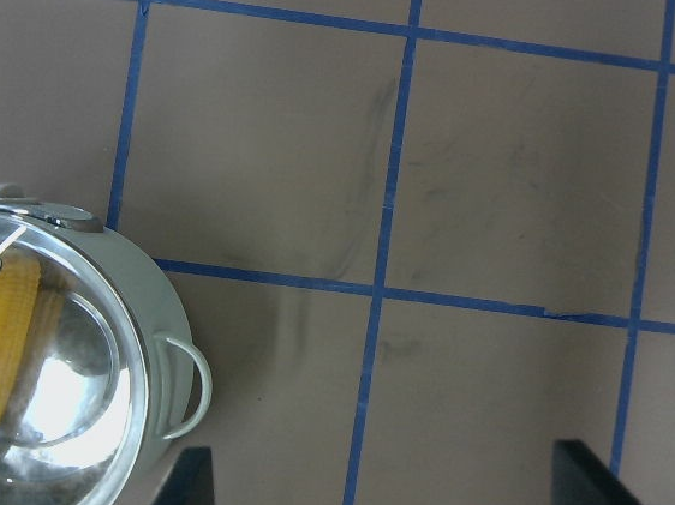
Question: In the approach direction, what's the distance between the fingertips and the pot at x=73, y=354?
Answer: approx. 11.4 in

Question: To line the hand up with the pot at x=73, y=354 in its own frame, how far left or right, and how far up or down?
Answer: left by 9.0 in; down by 2.1 in

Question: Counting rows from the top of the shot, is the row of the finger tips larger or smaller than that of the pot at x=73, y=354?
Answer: larger

